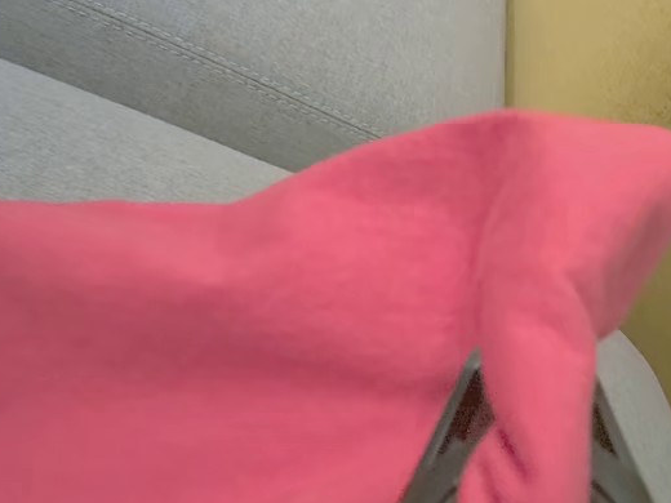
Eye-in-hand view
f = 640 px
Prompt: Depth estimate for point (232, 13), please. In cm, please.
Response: Roughly 46.7 centimeters from the viewpoint.

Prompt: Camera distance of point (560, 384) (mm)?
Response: It's 72 millimeters away.

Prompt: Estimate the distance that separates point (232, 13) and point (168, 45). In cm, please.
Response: Around 5.2 centimeters.

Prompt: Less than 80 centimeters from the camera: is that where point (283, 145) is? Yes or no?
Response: yes

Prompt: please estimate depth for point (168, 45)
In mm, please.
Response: The camera is 443 millimeters from point (168, 45).

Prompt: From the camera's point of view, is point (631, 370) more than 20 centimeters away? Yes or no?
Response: yes

